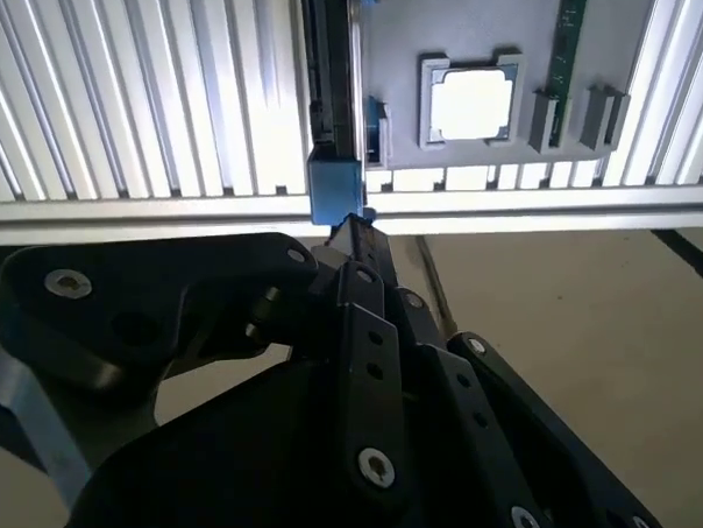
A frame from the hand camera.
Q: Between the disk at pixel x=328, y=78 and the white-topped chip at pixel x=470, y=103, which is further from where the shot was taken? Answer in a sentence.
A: Of the white-topped chip at pixel x=470, y=103 and the disk at pixel x=328, y=78, the one with the larger depth is the white-topped chip.
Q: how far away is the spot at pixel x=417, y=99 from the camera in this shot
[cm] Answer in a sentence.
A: The spot at pixel x=417, y=99 has a depth from the camera of 31.0cm.
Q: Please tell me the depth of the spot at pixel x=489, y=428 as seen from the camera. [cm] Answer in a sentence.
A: The range from the camera to the spot at pixel x=489, y=428 is 8.3cm.
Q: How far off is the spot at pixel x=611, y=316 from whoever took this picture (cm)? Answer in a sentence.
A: Seen from the camera, the spot at pixel x=611, y=316 lies at a depth of 144.6cm.
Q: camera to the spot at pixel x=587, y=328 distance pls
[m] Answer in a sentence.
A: The camera is separated from the spot at pixel x=587, y=328 by 1.475m.
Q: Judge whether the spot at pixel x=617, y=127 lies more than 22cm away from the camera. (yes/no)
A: yes
